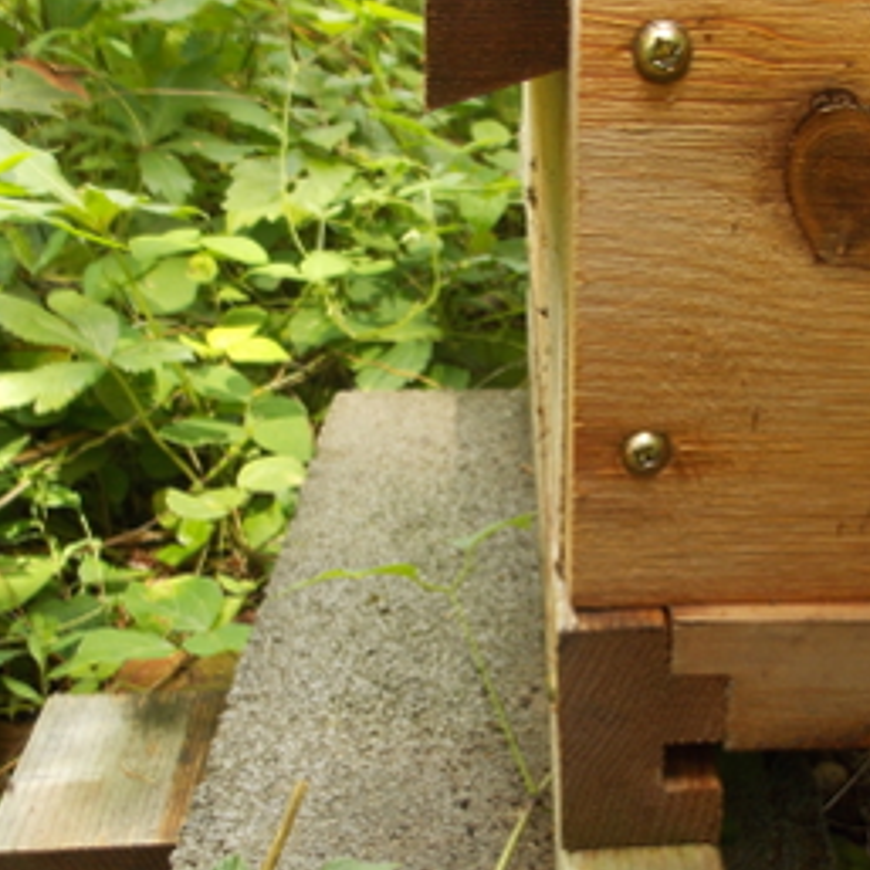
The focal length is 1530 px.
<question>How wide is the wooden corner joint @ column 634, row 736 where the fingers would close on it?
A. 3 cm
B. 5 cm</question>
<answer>A.</answer>
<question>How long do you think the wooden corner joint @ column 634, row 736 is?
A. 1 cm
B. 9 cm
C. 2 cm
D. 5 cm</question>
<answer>D.</answer>
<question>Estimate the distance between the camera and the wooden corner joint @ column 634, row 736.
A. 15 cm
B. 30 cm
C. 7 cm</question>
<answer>B.</answer>
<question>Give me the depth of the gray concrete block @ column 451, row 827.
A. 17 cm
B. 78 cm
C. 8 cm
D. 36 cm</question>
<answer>D.</answer>
